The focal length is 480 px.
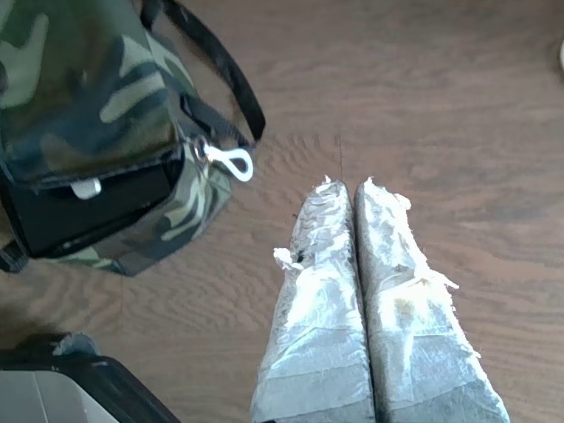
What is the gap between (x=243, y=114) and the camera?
659 millimetres

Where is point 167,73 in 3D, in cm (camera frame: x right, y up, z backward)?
(-12.9, 15.8, -56.1)

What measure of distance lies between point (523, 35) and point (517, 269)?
1.037ft

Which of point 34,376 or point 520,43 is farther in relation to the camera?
point 520,43

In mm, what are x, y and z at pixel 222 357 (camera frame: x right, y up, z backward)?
(-75, -187, -611)

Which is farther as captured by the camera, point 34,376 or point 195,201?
point 195,201

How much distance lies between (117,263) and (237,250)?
0.149 metres

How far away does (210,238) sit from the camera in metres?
0.637

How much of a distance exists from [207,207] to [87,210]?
0.459 ft

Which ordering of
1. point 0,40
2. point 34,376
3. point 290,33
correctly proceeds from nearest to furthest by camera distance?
point 34,376, point 0,40, point 290,33

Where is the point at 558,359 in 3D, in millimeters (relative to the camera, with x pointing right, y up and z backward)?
(342, -183, -561)

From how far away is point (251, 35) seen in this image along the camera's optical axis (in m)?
0.678

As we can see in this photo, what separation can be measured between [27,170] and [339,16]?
442 millimetres

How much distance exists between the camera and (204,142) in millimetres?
558

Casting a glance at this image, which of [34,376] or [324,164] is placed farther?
[324,164]

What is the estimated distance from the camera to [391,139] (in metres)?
0.629

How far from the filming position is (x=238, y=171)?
62.5 centimetres

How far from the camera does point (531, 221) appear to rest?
591 mm

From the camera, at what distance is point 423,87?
0.636 meters

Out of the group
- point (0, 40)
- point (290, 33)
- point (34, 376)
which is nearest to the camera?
point (34, 376)

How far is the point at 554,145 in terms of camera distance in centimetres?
60.3

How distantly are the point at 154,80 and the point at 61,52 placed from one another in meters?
0.099

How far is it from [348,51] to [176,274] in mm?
380
